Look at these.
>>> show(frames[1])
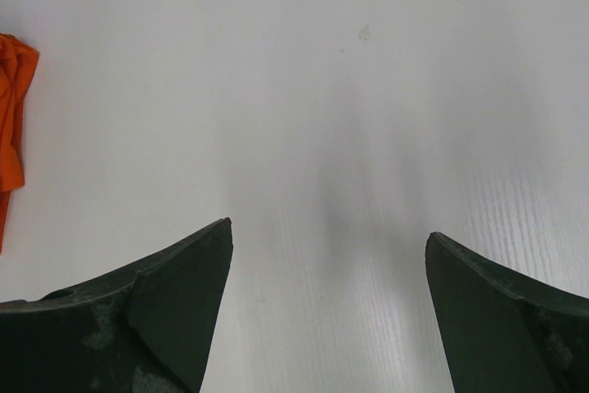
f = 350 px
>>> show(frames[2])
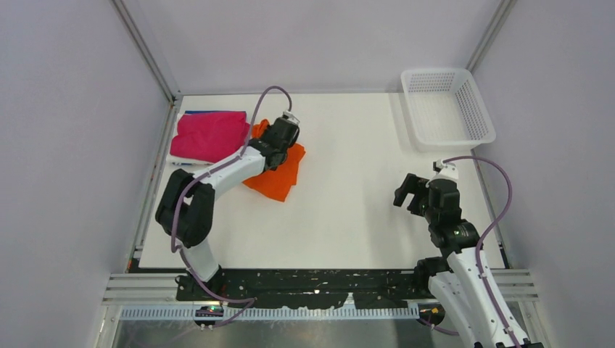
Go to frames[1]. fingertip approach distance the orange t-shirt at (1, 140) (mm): 178
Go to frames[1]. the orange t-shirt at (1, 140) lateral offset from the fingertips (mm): left: 320
